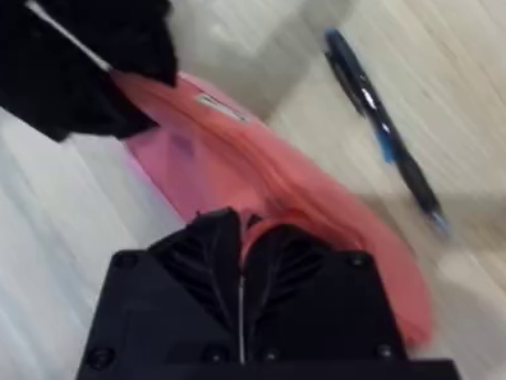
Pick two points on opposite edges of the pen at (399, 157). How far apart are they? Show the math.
Real size ≈ 14.6 cm
Edges: (326, 33), (444, 233)
Size in the image = √((444 - 326)² + (233 - 33)²) = 232 px
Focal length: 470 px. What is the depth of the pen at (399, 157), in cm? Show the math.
Distance from the camera = focal length × real size / size in the image = 470 × 14.6 / 232 = 29.6 cm
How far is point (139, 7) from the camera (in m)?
0.210
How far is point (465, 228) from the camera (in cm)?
28.9
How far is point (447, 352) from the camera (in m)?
0.289
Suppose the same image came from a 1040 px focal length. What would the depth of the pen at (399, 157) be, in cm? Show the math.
Distance from the camera = focal length × real size / size in the image = 1040 × 14.6 / 232 = 65.4 cm
